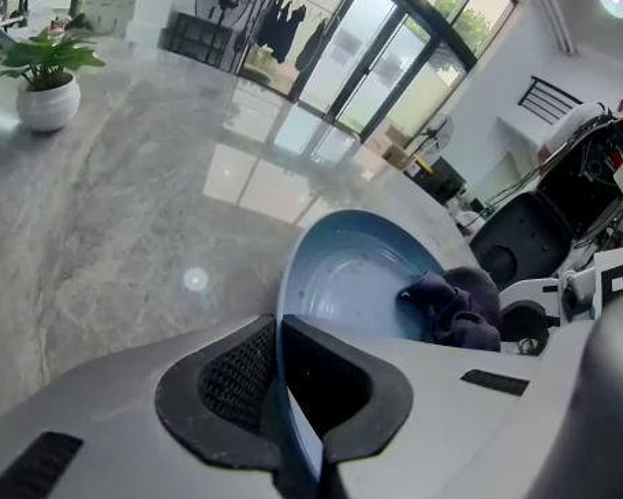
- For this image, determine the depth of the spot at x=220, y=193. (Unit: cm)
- Roughly 16.3 centimeters
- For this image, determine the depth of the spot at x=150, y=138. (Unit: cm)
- Roughly 14.1 centimeters
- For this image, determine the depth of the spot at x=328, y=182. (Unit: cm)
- Roughly 29.1 centimeters
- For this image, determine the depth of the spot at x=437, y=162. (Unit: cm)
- Roughly 347.7 centimeters
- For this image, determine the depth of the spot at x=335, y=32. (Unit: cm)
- Roughly 201.8 centimeters
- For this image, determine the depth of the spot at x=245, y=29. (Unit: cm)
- Roughly 149.1 centimeters
